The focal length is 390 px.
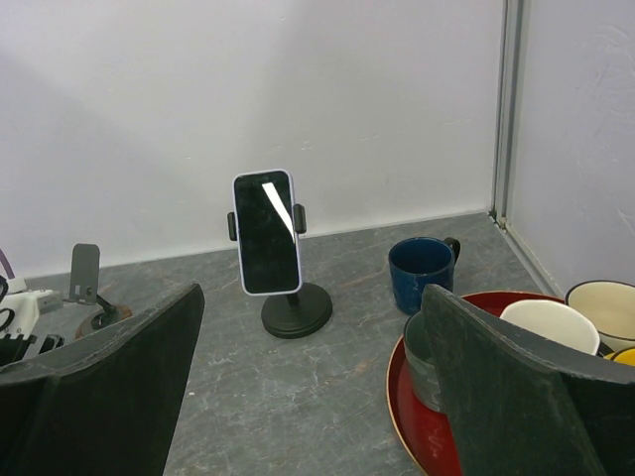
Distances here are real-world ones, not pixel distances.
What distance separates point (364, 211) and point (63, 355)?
0.739 meters

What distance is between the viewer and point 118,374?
0.086 metres

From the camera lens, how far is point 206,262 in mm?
785

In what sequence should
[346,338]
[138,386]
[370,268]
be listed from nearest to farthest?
[138,386], [346,338], [370,268]

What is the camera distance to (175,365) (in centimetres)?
12.1

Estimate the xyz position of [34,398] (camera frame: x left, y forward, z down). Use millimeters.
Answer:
(44, 60, 25)

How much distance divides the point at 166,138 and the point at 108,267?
32.8 centimetres

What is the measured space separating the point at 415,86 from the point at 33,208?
2.657 ft

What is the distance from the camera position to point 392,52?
64.3 cm

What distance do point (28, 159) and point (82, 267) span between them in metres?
0.297

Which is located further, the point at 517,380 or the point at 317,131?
the point at 317,131

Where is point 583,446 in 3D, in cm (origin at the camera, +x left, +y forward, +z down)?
(-4.3, 6.2, 3.4)

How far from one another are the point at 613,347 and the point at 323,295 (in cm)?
36.6

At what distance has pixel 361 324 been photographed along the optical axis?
1.851 feet

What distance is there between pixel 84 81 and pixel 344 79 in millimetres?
458

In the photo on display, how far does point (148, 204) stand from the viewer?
2.630 ft

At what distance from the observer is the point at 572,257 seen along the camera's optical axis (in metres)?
0.547

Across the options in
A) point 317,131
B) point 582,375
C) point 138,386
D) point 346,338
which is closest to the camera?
point 582,375

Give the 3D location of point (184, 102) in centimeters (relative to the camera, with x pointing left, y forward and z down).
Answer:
(23.7, 69.3, -24.5)

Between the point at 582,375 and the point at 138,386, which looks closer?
the point at 582,375

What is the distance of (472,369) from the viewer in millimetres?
102

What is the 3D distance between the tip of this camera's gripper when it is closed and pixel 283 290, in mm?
324

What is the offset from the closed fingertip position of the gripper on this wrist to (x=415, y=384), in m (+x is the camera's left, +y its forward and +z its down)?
(-0.111, 0.274, 0.138)

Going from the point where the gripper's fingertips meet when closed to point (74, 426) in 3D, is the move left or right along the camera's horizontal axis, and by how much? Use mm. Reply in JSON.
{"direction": "left", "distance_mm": 42}

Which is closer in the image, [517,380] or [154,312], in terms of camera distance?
[517,380]

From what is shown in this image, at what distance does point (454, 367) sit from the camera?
11.5cm

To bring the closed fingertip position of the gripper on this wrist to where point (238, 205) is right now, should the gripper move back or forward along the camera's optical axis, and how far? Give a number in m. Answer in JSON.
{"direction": "forward", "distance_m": 0.319}
